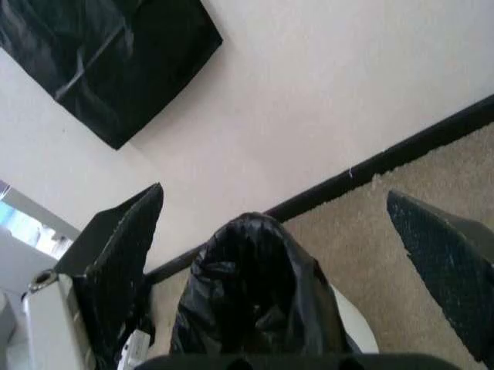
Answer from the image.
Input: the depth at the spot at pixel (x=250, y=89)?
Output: The spot at pixel (x=250, y=89) sits about 0.474 meters away.
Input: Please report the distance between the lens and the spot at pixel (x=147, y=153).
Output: I'd estimate 0.592 meters.
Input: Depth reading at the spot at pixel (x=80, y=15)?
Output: Roughly 0.377 meters from the viewpoint.
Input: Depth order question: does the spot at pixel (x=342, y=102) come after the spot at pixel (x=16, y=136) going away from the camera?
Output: No
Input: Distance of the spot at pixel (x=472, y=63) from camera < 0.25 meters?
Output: No
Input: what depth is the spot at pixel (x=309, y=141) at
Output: It's 0.540 meters away.
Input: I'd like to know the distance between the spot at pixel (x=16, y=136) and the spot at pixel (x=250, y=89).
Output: They're about 0.558 meters apart.
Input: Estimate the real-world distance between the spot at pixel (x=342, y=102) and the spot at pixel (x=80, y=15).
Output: It comes to 0.455 meters.
